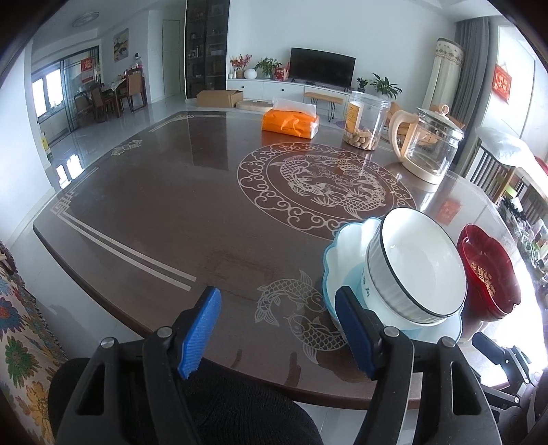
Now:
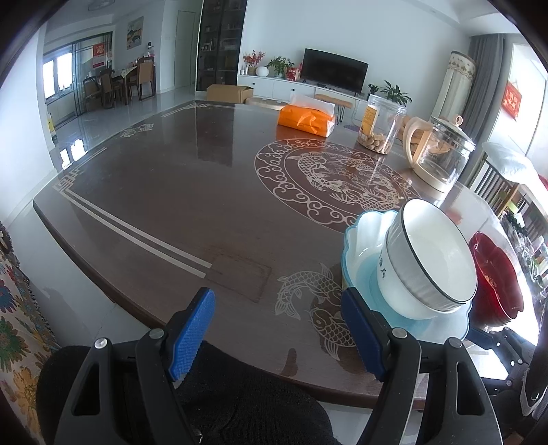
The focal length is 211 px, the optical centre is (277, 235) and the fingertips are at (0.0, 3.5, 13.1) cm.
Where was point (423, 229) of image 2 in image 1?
[407, 236]
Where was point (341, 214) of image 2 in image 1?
[322, 218]
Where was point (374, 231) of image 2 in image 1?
[356, 243]
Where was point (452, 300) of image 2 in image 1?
[434, 315]
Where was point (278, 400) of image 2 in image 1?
[255, 401]
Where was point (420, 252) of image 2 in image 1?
[403, 264]
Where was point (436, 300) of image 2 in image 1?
[419, 315]
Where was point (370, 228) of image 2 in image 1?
[350, 241]
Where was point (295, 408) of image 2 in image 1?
[272, 409]
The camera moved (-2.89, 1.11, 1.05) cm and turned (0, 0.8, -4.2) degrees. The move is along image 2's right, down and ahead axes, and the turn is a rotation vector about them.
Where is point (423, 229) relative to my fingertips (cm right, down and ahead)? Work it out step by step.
Match in image 1: (407, 236)
Lens distortion: too large to triangulate
Depth ≈ 18.2 cm
Right of the camera ≈ 15.2 cm
Down from the camera ≈ -0.6 cm
Offset = (right, down, depth) - fingertips = (15.2, -0.6, 18.2) - (0.0, 3.5, 13.1) = (15.2, -4.1, 5.1) cm
Between the fingers? no
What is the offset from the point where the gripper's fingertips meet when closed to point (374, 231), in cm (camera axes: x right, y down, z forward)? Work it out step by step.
Match in image 1: (356, 243)
Lens distortion: too large to triangulate
Depth ≈ 20.3 cm
Right of the camera ≈ 10.1 cm
Down from the camera ≈ -0.4 cm
Offset = (right, down, depth) - fingertips = (10.1, -0.4, 20.3) - (0.0, 3.5, 13.1) = (10.1, -3.9, 7.2) cm
Between the fingers? no
